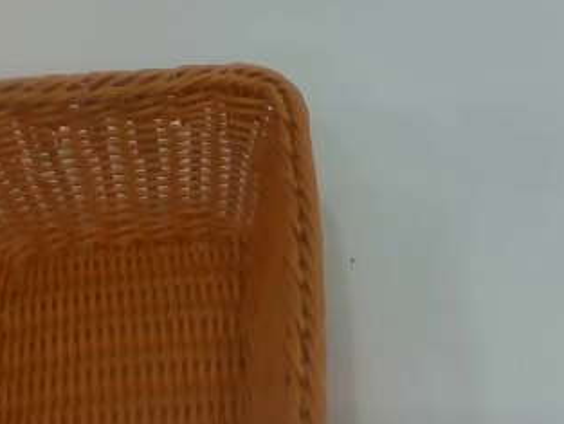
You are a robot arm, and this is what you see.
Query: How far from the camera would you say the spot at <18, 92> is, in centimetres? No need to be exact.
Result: 52 centimetres.
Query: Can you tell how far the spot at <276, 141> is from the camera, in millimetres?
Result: 513 millimetres.
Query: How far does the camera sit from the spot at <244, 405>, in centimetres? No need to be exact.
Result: 51 centimetres.
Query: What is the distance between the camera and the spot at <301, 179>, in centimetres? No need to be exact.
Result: 48 centimetres.
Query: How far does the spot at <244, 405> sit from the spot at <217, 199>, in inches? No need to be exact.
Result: 4 inches.
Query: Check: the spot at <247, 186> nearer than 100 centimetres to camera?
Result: Yes.
